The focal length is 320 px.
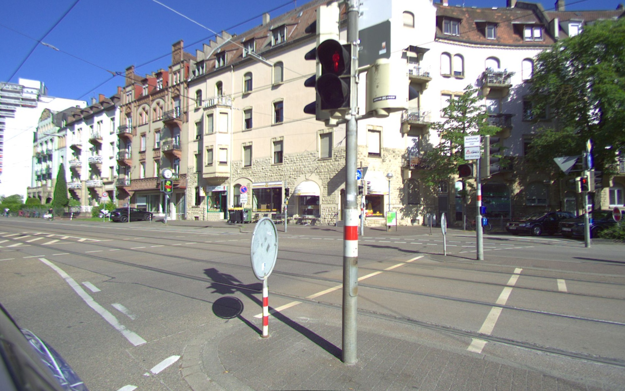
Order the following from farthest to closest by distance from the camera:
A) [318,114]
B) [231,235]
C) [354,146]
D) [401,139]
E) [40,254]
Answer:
[401,139] → [354,146] → [231,235] → [40,254] → [318,114]

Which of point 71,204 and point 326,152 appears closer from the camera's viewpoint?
point 326,152

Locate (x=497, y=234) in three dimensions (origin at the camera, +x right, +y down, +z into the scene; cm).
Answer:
(1218, 249, 2080)

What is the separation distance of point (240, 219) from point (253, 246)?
54.6 ft

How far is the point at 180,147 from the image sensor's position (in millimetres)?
37126

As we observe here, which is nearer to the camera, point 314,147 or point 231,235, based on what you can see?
point 231,235

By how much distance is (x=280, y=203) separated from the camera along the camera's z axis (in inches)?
1144

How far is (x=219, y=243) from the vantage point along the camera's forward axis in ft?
45.1

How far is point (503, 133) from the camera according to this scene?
2748 centimetres

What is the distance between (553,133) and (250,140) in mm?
23582

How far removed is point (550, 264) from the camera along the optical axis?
26.0 feet

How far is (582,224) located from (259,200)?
24456mm

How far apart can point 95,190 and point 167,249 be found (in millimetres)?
44359

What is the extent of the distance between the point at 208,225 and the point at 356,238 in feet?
54.6

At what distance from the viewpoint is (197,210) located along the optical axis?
34653 mm

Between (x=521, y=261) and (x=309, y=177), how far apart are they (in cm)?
1877

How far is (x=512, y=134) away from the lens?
27.6m

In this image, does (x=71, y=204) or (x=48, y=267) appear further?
(x=71, y=204)

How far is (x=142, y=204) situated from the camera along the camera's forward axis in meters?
41.5

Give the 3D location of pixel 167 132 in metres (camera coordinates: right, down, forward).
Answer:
(-16.79, -7.19, 38.84)

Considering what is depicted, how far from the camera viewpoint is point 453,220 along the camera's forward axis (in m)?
26.3

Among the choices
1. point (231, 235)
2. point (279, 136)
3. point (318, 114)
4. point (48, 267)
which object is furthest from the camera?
point (279, 136)

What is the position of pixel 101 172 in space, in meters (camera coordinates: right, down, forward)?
(-30.64, -3.14, 48.29)
